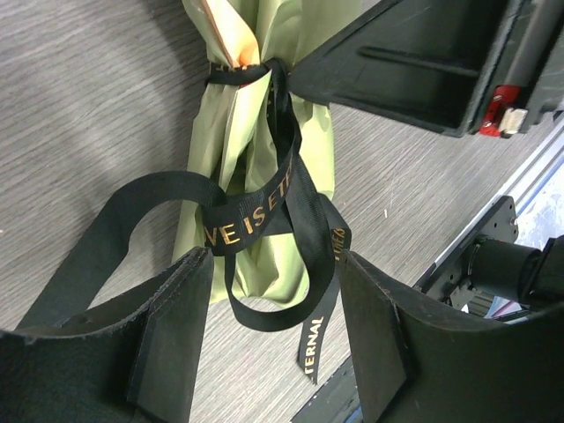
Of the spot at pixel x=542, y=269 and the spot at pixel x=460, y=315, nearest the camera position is the spot at pixel x=460, y=315.
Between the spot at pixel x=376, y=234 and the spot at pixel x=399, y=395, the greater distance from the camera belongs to the spot at pixel x=376, y=234.
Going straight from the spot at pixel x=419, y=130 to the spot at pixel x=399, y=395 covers 303 mm.
